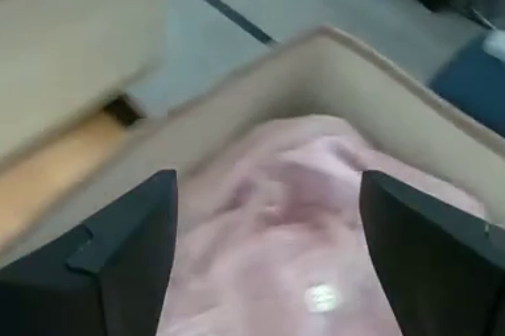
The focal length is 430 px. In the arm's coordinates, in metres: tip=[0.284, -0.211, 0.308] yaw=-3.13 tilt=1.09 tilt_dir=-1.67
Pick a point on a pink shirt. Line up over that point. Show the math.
Pink shirt: at (297, 203)
Spot straight below the gripper: below the picture
Error right in the picture ≈ 0.062 m
Error up in the picture ≈ 0.085 m
Picture right, in the arm's axes = (cos(yaw), sin(yaw)) = (cos(-3.13), sin(-3.13)) = (-1.000, -0.012)
Picture up, in the arm's axes = (-sin(yaw), cos(yaw)) = (0.012, -1.000)
Move = error right · picture right + error up · picture up = 0.062 · (-1.000, -0.012) + 0.085 · (0.012, -1.000) = (-0.061, -0.086) m
Target = tip + move = (0.284, -0.211) + (-0.061, -0.086) = (0.223, -0.297) m
Length of the move = √((-0.061)² + (-0.086)²) = 0.105 m
Lined up already (within 0.02 m)? 0.105 ≥ 0.02, so no
